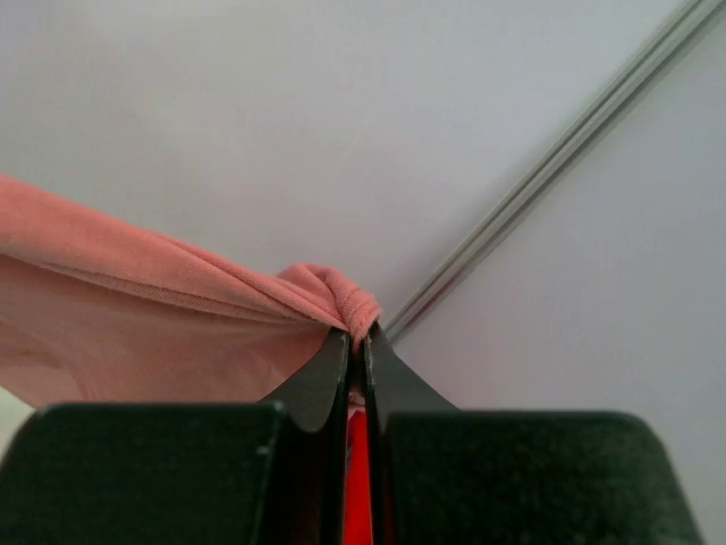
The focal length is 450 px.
Say the depth of pixel column 599, row 253. [cm] Number only.
Answer:
50.6
Give me the depth of pixel column 420, row 22. [cm] Number only.
Answer:
48.8
Roughly how far is pixel column 477, row 329 from pixel column 303, row 22 in the actual scene, in cm? Number only.
Answer:
45.5
How far off is pixel column 303, row 22 from whoever took this picture, in cm? Number only.
Answer:
48.4
Which is farther out, pixel column 448, row 50 or pixel column 477, row 329?
Answer:
pixel column 477, row 329
